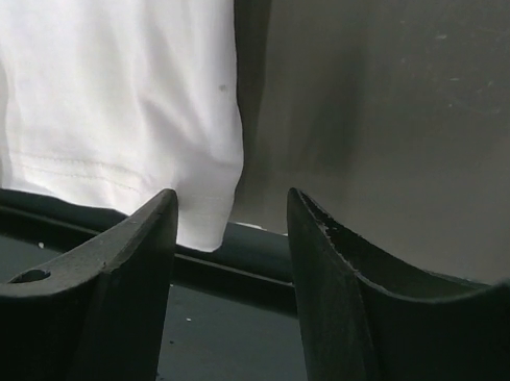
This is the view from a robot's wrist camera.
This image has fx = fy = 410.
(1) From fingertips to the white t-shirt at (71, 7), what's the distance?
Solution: About 89mm
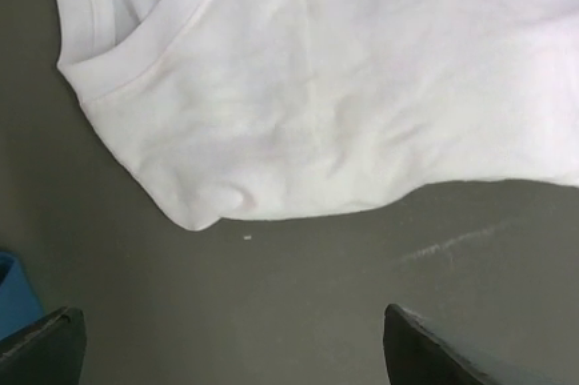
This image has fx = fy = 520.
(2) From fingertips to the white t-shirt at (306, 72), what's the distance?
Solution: About 174mm
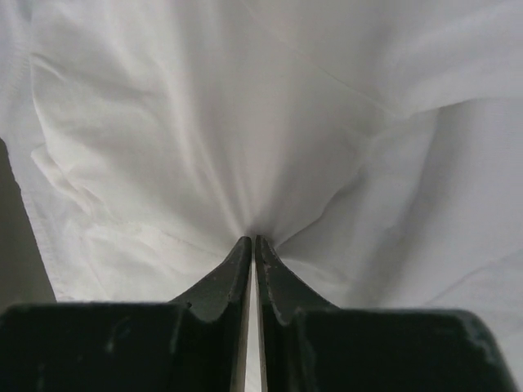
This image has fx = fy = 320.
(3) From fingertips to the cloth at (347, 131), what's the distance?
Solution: About 65mm
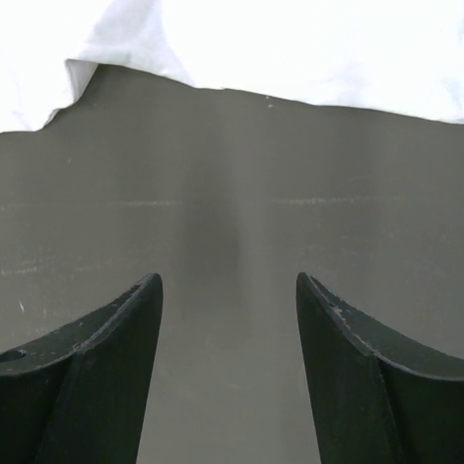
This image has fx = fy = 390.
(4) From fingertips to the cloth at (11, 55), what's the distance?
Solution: About 185mm
